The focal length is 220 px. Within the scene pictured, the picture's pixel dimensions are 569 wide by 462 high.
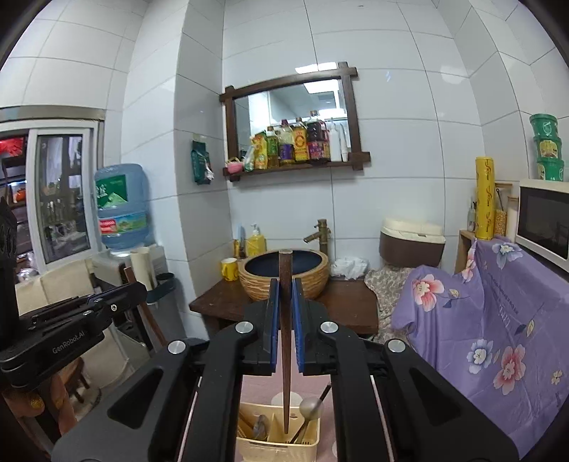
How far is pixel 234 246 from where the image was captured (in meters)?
1.224

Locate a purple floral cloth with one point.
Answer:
(491, 320)

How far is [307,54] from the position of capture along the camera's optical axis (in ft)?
3.036

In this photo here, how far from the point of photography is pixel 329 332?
0.078 metres

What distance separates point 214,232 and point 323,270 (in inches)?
24.07

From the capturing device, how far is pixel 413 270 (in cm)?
69.6

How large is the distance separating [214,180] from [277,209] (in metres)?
0.376

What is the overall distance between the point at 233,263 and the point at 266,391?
0.768 m

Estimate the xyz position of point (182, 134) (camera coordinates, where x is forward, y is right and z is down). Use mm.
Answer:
(859, -474, -434)

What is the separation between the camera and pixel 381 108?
2.933ft

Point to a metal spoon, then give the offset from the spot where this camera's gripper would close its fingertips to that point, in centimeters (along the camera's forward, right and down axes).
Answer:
(310, 405), offset (10.3, 3.4, 21.2)

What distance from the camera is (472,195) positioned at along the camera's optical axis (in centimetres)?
82.4

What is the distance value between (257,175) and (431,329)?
1.077 meters

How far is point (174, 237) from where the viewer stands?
913mm

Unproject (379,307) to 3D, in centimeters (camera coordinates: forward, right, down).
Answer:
(74.8, 36.3, 30.3)

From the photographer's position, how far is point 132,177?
30.87 inches

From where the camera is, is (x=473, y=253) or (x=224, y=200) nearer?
(x=473, y=253)

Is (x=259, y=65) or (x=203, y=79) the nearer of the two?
(x=203, y=79)
